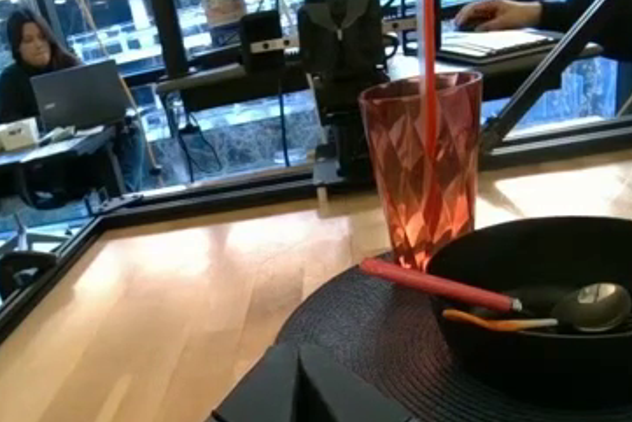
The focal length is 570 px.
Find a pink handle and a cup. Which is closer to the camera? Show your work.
Pink handle: at (405, 277), depth ~ 34.8 cm
Cup: at (424, 182), depth ~ 43.2 cm
Depths: 34.8 < 43.2
Closer to the camera: pink handle
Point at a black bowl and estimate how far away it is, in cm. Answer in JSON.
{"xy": [534, 260], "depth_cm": 41.7}
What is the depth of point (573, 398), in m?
0.310
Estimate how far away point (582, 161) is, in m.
0.677
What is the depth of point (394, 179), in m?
0.443
